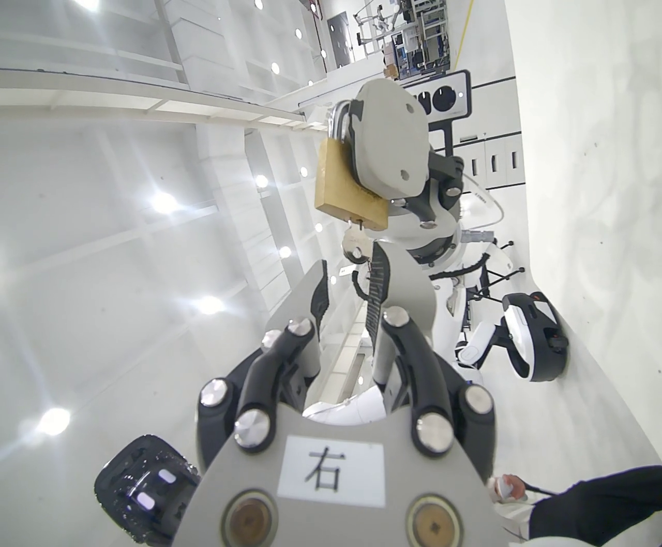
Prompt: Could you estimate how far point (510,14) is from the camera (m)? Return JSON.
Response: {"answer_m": 0.35}

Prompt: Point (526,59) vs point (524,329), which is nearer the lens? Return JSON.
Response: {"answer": "point (526,59)"}

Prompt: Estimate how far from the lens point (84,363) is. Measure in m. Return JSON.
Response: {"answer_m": 2.47}

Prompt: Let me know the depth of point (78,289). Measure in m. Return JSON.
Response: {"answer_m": 2.47}

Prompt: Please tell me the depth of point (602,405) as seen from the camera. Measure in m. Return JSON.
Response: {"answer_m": 1.31}

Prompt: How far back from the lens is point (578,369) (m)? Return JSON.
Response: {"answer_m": 1.57}

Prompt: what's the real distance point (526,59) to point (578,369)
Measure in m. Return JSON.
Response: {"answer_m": 2.08}

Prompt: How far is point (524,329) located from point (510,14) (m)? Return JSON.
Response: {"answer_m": 2.10}

